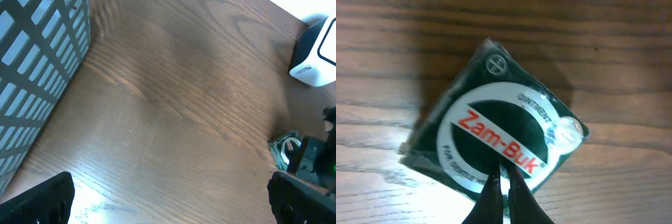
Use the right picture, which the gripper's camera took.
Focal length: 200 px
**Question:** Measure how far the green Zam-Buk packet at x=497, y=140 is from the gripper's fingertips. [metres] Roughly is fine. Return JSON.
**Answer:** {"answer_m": 0.02}

